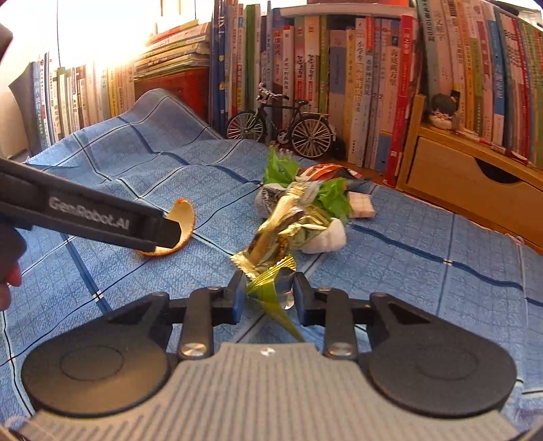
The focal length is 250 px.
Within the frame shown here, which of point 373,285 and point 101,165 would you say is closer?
point 373,285

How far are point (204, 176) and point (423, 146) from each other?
282 millimetres

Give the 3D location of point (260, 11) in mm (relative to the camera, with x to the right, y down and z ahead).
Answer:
(-13, -337, 317)

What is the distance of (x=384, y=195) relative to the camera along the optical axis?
0.289 metres

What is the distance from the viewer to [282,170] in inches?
10.25

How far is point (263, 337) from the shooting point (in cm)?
14.6

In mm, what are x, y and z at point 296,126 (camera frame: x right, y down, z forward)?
(44, -142, 385)

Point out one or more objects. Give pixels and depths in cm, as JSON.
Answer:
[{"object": "crumpled gold wrapper", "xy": [282, 231], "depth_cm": 18.0}, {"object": "peel", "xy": [185, 217], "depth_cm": 22.2}, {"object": "model bicycle", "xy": [282, 129], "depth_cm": 40.6}, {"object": "wooden drawer box", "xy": [468, 170], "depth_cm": 23.6}]

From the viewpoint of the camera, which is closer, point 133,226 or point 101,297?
point 133,226

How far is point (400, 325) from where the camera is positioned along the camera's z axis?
0.063 m

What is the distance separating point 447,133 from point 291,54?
0.849 feet

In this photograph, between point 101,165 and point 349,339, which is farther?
point 101,165

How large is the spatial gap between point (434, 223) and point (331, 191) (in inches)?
5.39

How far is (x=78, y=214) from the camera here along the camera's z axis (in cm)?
8.1

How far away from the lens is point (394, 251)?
212mm

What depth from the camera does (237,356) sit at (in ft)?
0.177

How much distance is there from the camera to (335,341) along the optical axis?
0.198 feet

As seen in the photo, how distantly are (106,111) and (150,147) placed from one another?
0.202m
